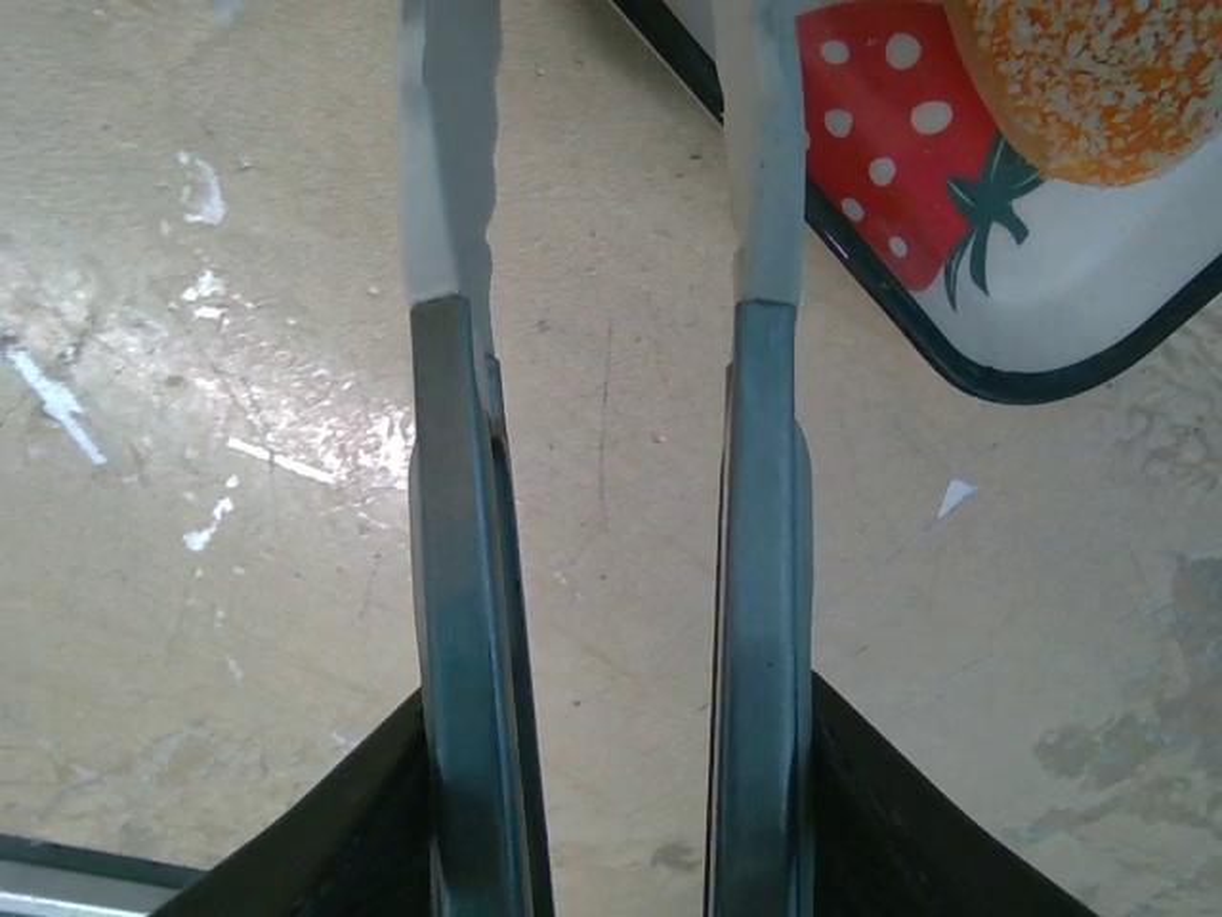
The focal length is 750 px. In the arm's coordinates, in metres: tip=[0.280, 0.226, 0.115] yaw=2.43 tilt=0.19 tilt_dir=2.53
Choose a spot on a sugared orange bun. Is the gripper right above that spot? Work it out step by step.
Sugared orange bun: pixel (1098, 77)
Spot straight below the gripper: (545, 395)
Error right in the image ≈ 0.097 m
Error up in the image ≈ 0.072 m
Image right, in the arm's axes = (cos(yaw), sin(yaw)) = (cos(2.43), sin(2.43)) = (-0.757, 0.653)
Image up, in the arm's axes = (-sin(yaw), cos(yaw)) = (-0.653, -0.757)
Move = error right · image right + error up · image up = 0.097 · (-0.757, 0.653) + 0.072 · (-0.653, -0.757) = (-0.120, 0.009) m
Target = tip + move = (0.280, 0.226) + (-0.120, 0.009) = (0.160, 0.235) m
Distance to move = √((-0.120)² + 0.009²) = 0.120 m
Lined up (within 0.02 m)? 0.120 ≥ 0.02, so no
